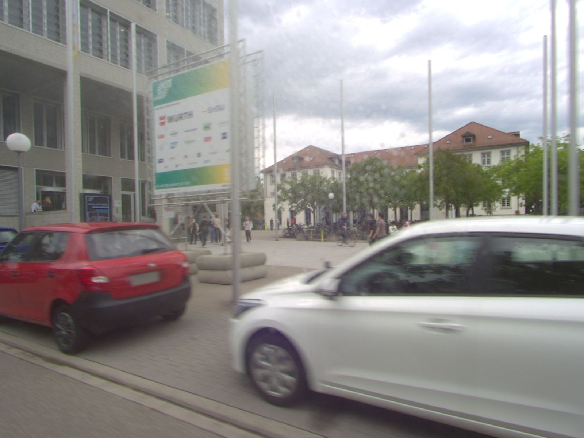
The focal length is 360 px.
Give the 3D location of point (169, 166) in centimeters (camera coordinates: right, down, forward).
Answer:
(-327, -134, 982)

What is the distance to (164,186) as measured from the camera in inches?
392

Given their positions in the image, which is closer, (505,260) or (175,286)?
(505,260)

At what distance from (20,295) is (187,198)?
5.65 m

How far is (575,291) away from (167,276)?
4571mm

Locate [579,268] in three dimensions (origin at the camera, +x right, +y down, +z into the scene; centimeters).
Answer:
(245, 40, 293)

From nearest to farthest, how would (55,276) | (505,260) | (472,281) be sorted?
(505,260) < (472,281) < (55,276)

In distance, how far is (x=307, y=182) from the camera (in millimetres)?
28370

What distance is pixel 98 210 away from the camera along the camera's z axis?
600 inches

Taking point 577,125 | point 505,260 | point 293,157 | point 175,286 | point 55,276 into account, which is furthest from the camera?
point 293,157

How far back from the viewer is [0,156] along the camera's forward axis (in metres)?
21.4

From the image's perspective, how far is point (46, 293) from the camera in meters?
4.56

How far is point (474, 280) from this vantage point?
3.35m

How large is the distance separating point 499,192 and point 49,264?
3139 cm

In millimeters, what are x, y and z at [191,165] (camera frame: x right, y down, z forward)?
(-2588, -1339, 9427)

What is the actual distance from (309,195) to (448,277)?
2462 cm

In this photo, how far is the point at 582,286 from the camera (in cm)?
291

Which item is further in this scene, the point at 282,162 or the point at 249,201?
the point at 282,162

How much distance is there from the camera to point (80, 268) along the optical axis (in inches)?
169

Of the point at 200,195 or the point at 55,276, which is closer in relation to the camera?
the point at 55,276

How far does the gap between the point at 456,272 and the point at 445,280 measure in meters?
0.13

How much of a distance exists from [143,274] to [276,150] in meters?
21.9

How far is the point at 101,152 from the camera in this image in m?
31.9
